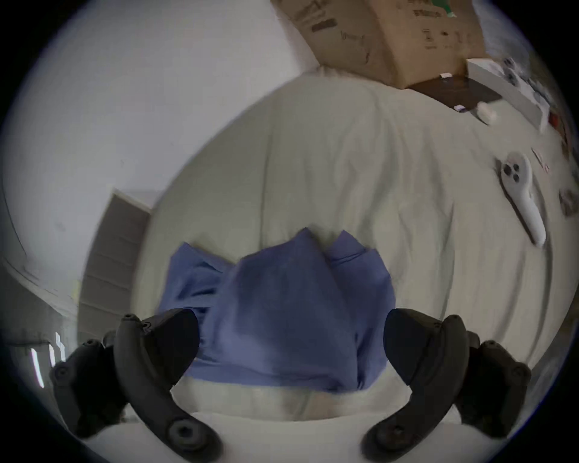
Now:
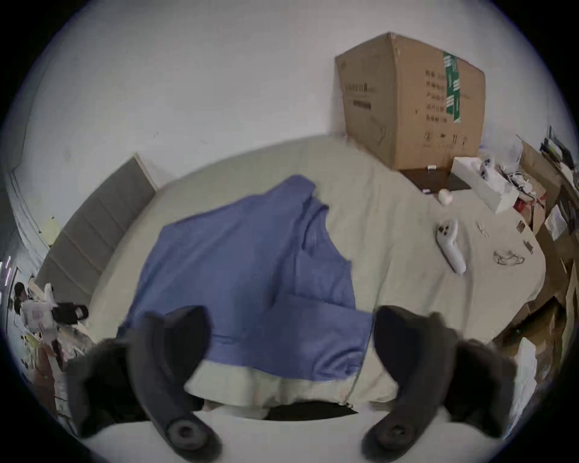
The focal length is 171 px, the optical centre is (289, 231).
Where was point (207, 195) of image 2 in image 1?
[186, 203]
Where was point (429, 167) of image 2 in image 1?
[443, 76]
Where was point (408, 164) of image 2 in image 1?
[417, 76]
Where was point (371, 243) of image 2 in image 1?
[415, 218]
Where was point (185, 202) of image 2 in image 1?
[170, 220]
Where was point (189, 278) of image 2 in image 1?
hidden
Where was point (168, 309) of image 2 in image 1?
hidden
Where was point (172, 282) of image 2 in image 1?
hidden
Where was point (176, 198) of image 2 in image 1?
[164, 216]
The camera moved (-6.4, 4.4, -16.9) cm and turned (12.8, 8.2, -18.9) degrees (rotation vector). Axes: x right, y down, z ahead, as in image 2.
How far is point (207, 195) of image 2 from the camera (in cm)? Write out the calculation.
Same point in image 1: (186, 203)
Lens distortion: too large to triangulate
Depth by eye ≈ 70.9 cm
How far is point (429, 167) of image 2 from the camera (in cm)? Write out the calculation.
Same point in image 1: (443, 76)
Lens distortion: too large to triangulate
Depth by eye ≈ 50.3 cm
